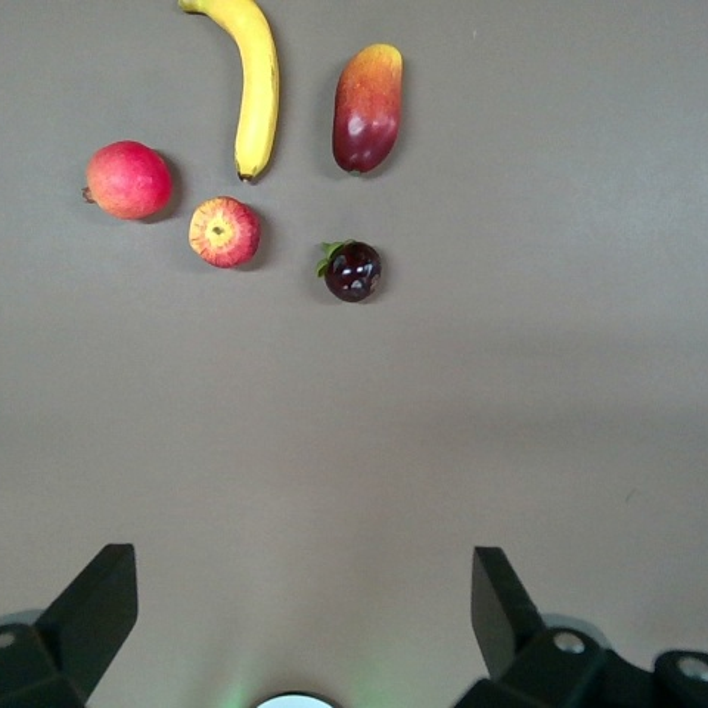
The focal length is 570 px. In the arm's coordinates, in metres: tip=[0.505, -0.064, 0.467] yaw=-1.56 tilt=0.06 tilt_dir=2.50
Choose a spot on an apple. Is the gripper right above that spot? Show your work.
Apple: at (224, 230)
Where the gripper would land: (345, 359)
Offset right in the image ~ -0.113 m
Offset up in the image ~ 0.136 m
Image right, in the arm's axes = (cos(yaw), sin(yaw)) = (cos(-1.56), sin(-1.56)) = (0.011, -1.000)
Image up, in the arm's axes = (-sin(yaw), cos(yaw)) = (1.000, 0.011)
Move = offset right * image right + offset up * image up = -0.113 * (0.011, -1.000) + 0.136 * (1.000, 0.011) = (0.135, 0.114) m
New position = tip + move = (0.505, -0.064) + (0.135, 0.114) = (0.640, 0.050) m
Length of the move = sqrt(0.135**2 + 0.114**2) = 0.177 m
Lined up (within 0.02 m)? 0.177 >= 0.02, so no
